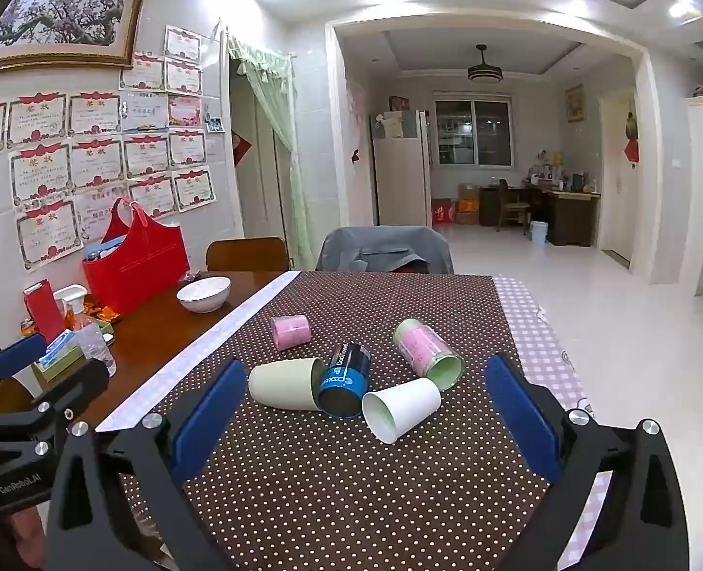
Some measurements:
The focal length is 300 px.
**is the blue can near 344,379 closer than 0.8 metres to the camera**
Yep

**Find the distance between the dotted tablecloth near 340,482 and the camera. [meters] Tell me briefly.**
About 0.30 metres from the camera.

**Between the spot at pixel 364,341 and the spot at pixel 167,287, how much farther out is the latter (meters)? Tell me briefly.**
Approximately 0.40 metres.

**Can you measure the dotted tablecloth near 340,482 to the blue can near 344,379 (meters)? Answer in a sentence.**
The distance is about 0.14 metres.

